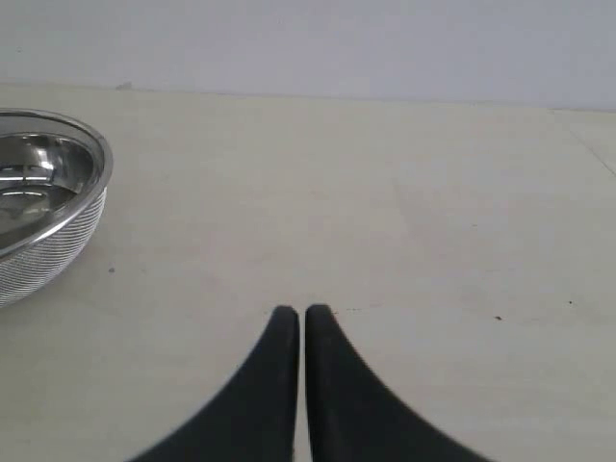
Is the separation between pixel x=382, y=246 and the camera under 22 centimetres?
No
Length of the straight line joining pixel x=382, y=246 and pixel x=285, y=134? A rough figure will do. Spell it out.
Twenty-three centimetres
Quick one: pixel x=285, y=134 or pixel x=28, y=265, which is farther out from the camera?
Pixel x=285, y=134
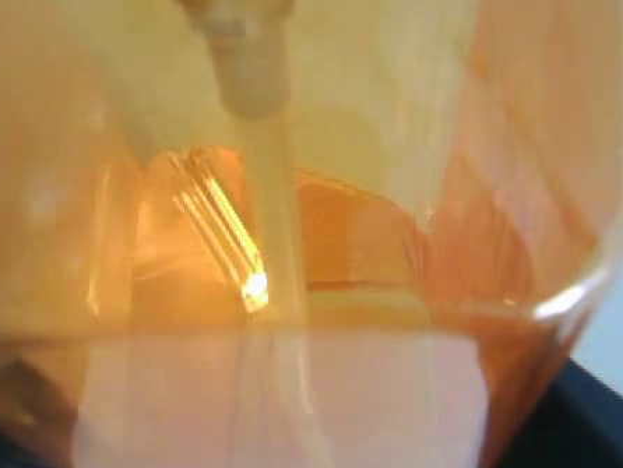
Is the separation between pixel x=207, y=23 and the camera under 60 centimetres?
Yes
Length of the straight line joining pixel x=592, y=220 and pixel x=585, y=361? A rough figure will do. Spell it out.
Eight centimetres
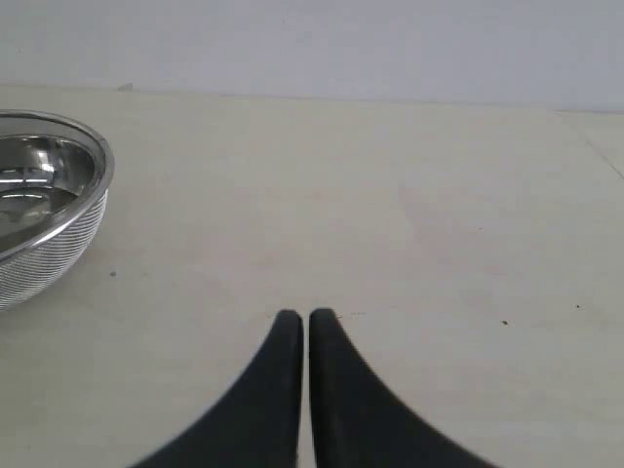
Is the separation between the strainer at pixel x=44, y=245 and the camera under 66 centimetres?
Yes
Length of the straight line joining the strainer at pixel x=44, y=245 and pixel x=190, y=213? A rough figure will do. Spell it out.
Fifteen centimetres
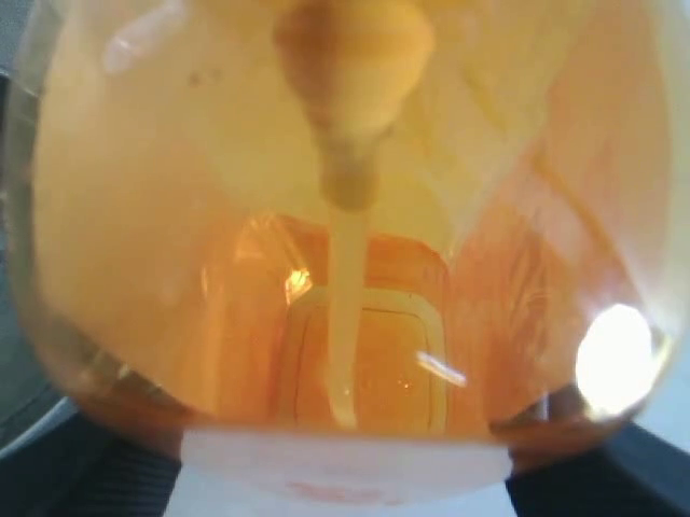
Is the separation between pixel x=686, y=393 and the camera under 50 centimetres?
Yes
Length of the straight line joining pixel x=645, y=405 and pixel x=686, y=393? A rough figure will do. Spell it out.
Four centimetres
